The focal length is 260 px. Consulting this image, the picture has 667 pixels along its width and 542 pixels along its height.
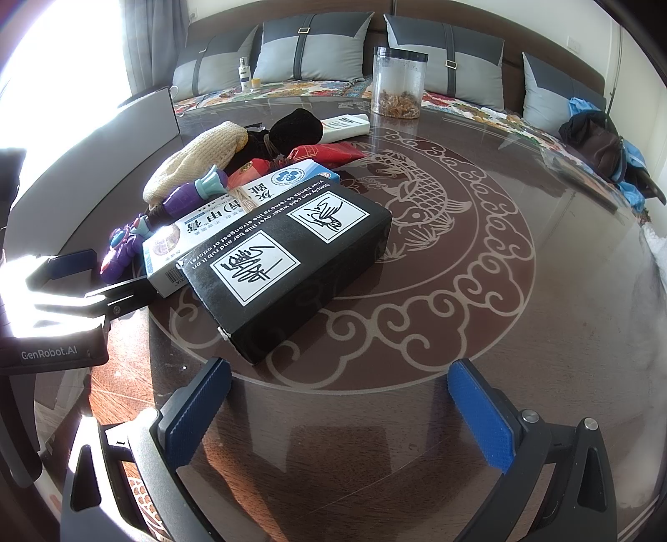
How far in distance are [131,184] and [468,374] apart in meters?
0.402

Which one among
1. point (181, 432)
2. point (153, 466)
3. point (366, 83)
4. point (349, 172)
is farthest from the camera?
point (366, 83)

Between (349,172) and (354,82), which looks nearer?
(349,172)

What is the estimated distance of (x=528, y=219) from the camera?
0.613ft

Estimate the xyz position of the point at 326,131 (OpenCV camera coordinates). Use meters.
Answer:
(-0.012, -0.167, 0.241)

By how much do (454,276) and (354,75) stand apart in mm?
1156

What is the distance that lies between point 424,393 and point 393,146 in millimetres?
255

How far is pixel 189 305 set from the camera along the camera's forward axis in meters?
0.134

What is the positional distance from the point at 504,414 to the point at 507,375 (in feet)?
0.186

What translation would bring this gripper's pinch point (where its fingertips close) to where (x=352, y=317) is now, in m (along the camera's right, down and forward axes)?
(0.007, -0.021, 0.002)

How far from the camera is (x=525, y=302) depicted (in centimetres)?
13.5

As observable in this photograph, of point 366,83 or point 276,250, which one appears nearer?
point 276,250

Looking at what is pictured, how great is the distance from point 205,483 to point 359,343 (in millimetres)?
103

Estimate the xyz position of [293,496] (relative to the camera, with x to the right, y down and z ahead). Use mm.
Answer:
(-19, 88, 79)

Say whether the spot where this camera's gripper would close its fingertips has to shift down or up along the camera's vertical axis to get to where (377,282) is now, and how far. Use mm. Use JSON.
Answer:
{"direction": "up", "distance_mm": 39}

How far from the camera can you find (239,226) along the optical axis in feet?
0.403

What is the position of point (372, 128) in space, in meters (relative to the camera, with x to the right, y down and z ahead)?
(0.045, -0.208, 0.291)

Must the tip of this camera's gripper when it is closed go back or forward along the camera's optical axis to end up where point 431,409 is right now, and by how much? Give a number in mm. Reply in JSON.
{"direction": "back", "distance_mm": 27}

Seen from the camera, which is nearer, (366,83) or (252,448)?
(252,448)

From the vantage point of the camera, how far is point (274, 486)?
8.2 cm

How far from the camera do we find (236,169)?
19.0 centimetres

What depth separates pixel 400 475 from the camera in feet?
0.279

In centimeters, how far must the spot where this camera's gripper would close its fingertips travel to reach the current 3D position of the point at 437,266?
8.0

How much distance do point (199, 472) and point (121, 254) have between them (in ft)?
0.505

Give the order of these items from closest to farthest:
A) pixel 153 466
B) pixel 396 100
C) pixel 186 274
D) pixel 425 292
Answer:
pixel 153 466, pixel 186 274, pixel 425 292, pixel 396 100

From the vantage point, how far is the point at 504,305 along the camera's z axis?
0.439 ft

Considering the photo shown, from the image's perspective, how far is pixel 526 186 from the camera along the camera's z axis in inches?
8.89
